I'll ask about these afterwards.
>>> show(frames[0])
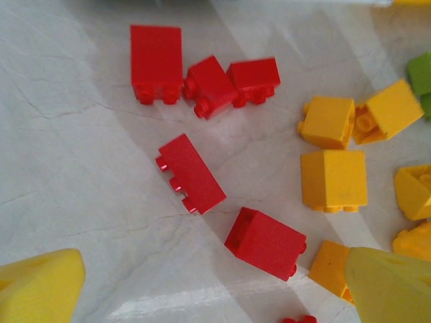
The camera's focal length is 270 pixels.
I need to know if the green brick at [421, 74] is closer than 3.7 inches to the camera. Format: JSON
{"value": false}
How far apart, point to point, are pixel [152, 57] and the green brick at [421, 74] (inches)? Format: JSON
{"value_in": 8.6}
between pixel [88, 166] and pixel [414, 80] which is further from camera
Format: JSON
{"value": "pixel [414, 80]"}
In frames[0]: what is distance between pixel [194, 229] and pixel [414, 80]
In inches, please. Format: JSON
{"value_in": 8.8}
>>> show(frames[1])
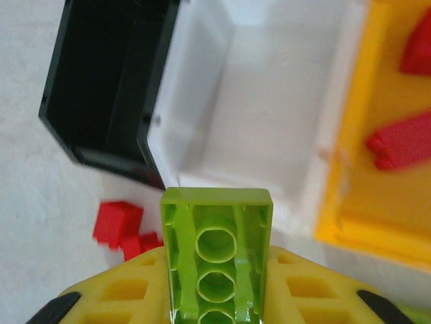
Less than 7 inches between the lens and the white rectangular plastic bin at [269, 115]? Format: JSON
{"value": false}
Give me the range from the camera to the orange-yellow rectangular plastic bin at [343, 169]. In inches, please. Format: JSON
{"value_in": 5.6}
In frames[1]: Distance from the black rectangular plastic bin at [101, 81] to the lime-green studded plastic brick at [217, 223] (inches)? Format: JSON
{"value_in": 10.2}
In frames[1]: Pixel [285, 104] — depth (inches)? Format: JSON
{"value_in": 9.2}
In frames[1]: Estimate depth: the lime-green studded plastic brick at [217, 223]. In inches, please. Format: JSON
{"value_in": 2.9}
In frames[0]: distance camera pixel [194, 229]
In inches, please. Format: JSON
{"value_in": 7.4}
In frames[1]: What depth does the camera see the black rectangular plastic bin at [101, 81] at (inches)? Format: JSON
{"value_in": 10.9}
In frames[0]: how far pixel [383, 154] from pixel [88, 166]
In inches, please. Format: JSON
{"value_in": 9.2}
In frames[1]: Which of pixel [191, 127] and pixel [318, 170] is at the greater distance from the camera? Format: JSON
{"value": "pixel [191, 127]"}
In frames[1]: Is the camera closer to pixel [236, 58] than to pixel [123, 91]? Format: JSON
{"value": true}
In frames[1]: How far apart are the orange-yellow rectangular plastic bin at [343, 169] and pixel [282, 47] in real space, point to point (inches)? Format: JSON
{"value_in": 5.6}
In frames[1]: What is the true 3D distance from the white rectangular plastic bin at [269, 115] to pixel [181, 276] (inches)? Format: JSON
{"value_in": 7.2}
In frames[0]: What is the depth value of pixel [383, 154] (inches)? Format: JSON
{"value_in": 8.7}
